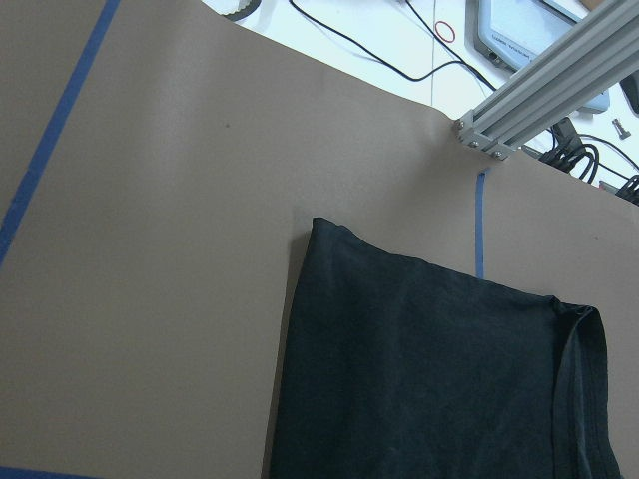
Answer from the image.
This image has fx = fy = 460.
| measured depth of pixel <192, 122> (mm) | 393 |
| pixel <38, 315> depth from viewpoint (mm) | 298 |
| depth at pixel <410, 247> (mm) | 447 |
